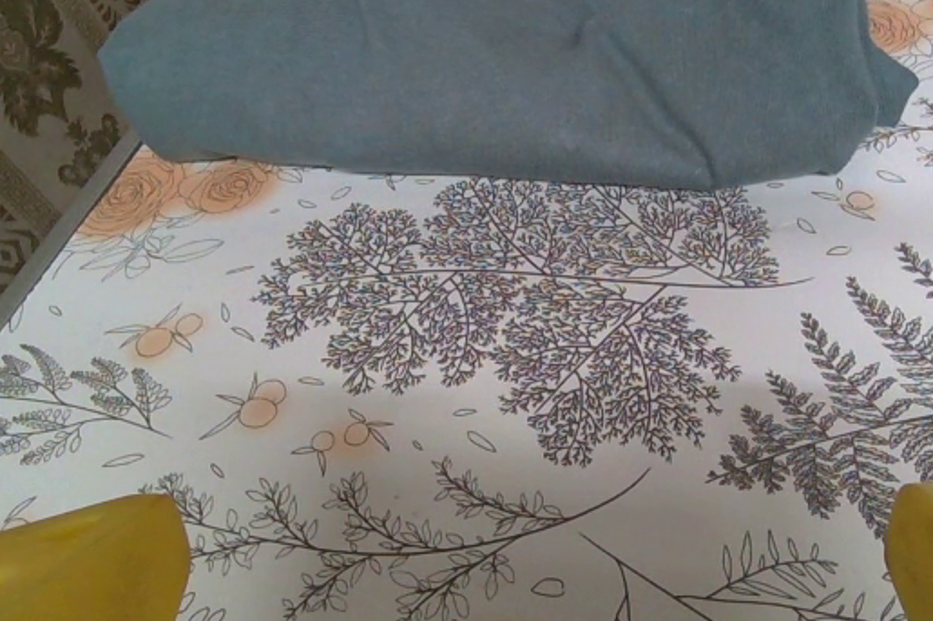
- Ignoring left-right and up-down, how far ahead of the fingers along the tool axis is the dark slate-grey t-shirt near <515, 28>?
- The dark slate-grey t-shirt is 16.4 centimeters ahead.
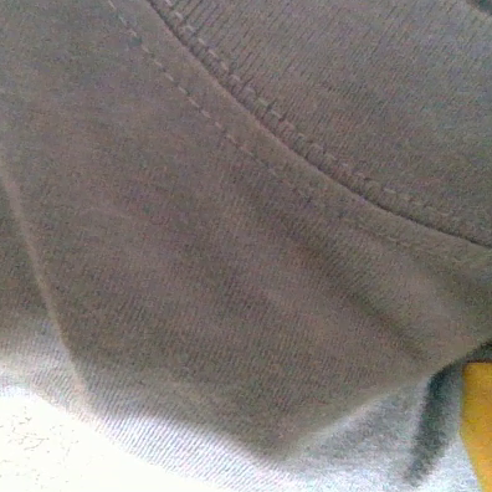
- Ignoring left-right and up-down, how far ahead of the fingers along the tool axis is the grey fabric near <211, 199>?
- The grey fabric near <211, 199> is 1.7 centimeters ahead.
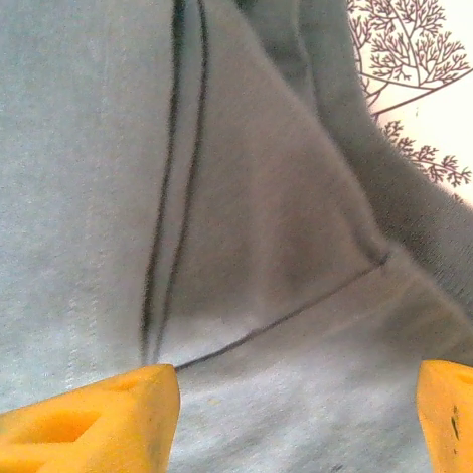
- Ignoring left-right and up-down, how far ahead of the fingers along the tool axis is the t-shirt near <119, 191>?
- The t-shirt near <119, 191> is 5.4 centimeters ahead.
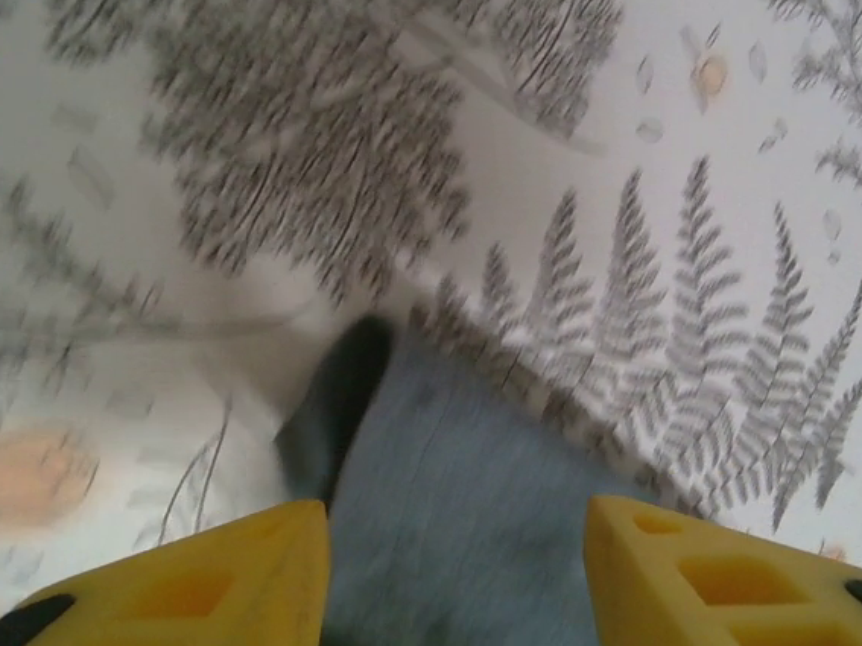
- Ignoring left-right and up-down, how far ahead of the fingers along the tool axis is the t-shirt near <456, 505>?
- The t-shirt near <456, 505> is 2.6 centimeters ahead.
